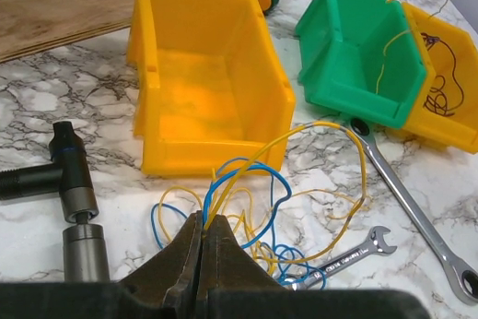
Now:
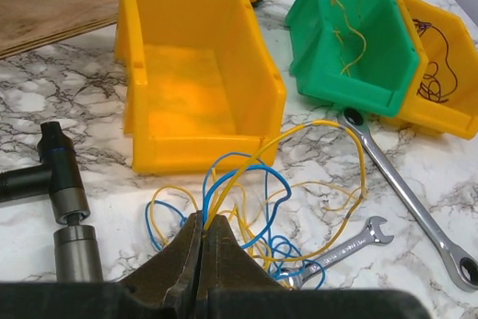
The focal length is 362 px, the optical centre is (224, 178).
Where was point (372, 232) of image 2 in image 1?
[375, 242]
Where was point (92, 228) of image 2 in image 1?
[100, 227]
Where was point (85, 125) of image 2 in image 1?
[95, 126]
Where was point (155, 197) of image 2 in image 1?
[162, 200]
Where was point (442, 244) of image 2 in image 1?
[445, 256]
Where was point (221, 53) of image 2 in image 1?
[231, 59]
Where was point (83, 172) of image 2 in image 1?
[92, 172]
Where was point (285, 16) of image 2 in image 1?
[295, 25]
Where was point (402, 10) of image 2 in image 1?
[411, 24]
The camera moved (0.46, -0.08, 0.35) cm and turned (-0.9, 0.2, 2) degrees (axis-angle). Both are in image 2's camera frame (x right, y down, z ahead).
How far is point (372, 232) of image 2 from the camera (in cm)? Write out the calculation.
Same point in image 1: (375, 242)
Lens distortion: small
Without the rotation = (375, 242) rotated by (0.9, -0.2, -2) degrees = (375, 231)
Disparity in x = 375 - 372 = 3 px, too small to triangulate
Depth: about 34.5 cm
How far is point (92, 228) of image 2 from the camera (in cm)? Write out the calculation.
Same point in image 1: (100, 227)
Lens distortion: small
Without the rotation = (100, 227) rotated by (0.9, -0.2, -2) degrees = (101, 226)
Disparity in x = 101 - 92 = 9 px, too small to triangulate
Depth: about 24.1 cm
